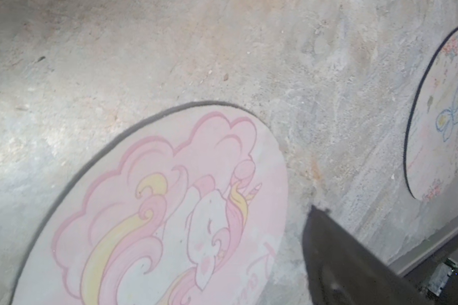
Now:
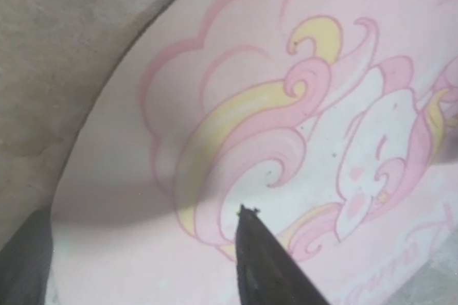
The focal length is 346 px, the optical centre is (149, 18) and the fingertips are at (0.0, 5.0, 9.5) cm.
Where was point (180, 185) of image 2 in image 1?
[85, 291]
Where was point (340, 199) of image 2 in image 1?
[194, 264]
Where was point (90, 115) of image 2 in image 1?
[23, 270]
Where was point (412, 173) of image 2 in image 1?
[235, 233]
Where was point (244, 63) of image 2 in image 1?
[111, 212]
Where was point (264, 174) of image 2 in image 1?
[139, 267]
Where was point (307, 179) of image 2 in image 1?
[169, 260]
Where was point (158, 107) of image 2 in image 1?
[64, 252]
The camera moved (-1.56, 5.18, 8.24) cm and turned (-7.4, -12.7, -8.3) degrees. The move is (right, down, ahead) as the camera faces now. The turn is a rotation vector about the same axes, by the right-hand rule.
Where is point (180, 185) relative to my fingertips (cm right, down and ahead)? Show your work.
In image 1: (85, 291)
Lens distortion: small, but non-square pixels can throw off triangulation
Depth ≈ 10.1 cm
Right of the camera ≈ 0.9 cm
Down from the camera ≈ 4.6 cm
From the fingertips = (right, down, depth) - fingertips = (0.9, 4.6, 10.1) - (0.0, 5.0, 9.5) = (0.9, -0.4, 0.6) cm
Between the fingers? maybe
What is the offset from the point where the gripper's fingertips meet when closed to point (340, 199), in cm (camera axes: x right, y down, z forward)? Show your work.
In image 1: (194, 264)
Lens distortion: small
Corrected for the turn = (194, 264) rotated by (7.4, 12.7, 8.3) degrees = (236, 219)
Disparity in x = 236 - 340 = -104 px
Pixels from centre = 236 - 149 = 87 px
Depth = (focal length * move right - pixels from centre * move ahead) / disparity = (346 * (-1.56) - 87 * 8.24) / (-104) = (-539.76 - 716.88) / (-104) = -1256.64 / (-104) = 12.1 cm
Right of the camera ≈ 6.7 cm
Down from the camera ≈ 5.9 cm
From the fingertips = (right, down, depth) - fingertips = (6.7, 5.9, 12.1) - (0.0, 5.0, 9.5) = (6.7, 0.9, 2.6) cm
Between the fingers? no
